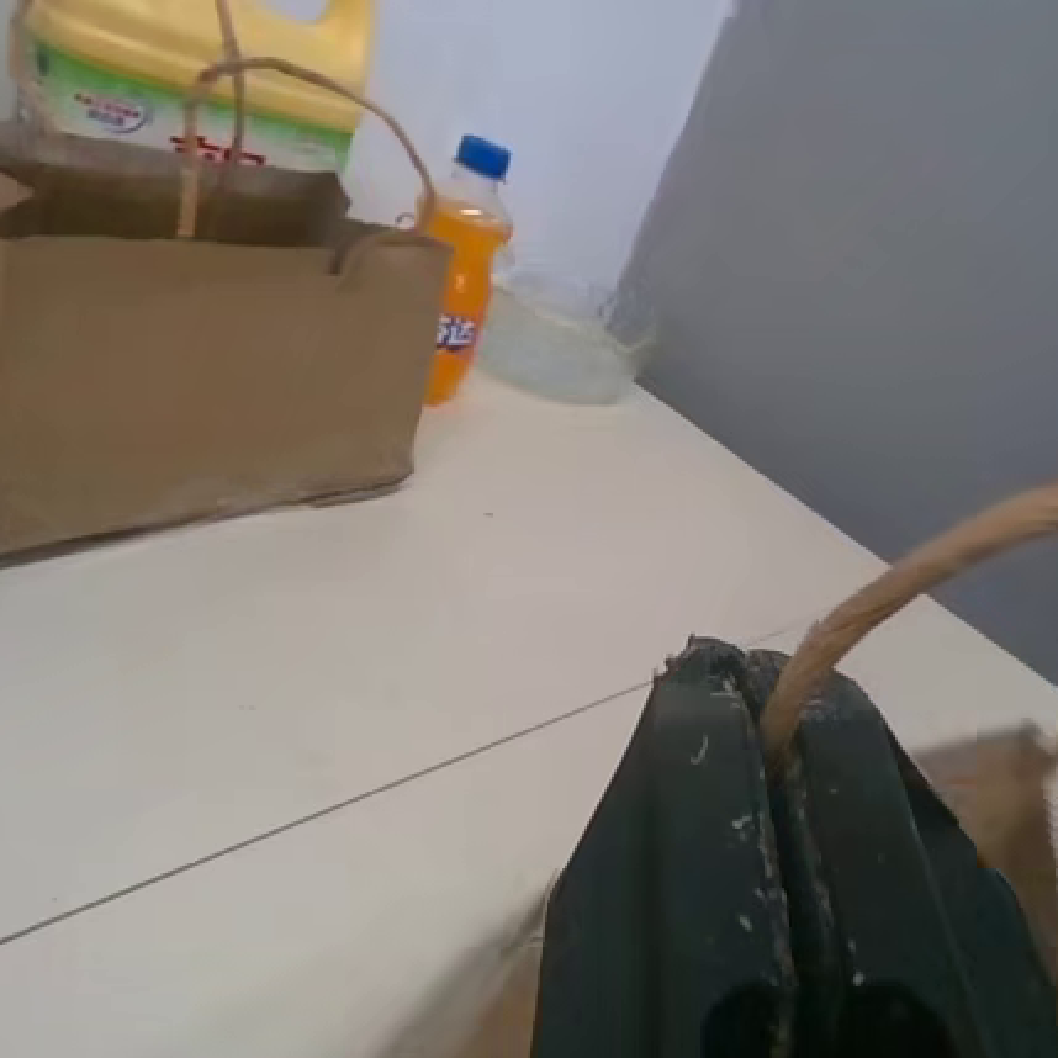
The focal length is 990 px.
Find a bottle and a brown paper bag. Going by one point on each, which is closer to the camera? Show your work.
Bottle: pixel (472, 220), depth: about 55.4 cm
Brown paper bag: pixel (50, 289), depth: about 31.1 cm
Depths: 31.1 < 55.4
Closer: brown paper bag
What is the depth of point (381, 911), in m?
0.297
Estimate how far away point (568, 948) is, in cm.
6.3
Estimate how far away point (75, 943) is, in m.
0.250
